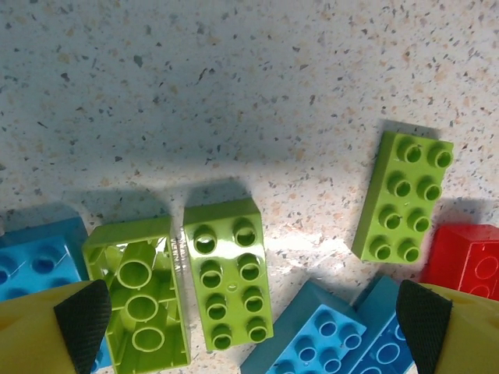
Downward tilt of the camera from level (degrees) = 71°
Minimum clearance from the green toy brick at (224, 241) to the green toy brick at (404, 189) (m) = 0.048 metres
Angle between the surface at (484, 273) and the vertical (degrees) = 87°
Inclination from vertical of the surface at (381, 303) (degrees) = 2°
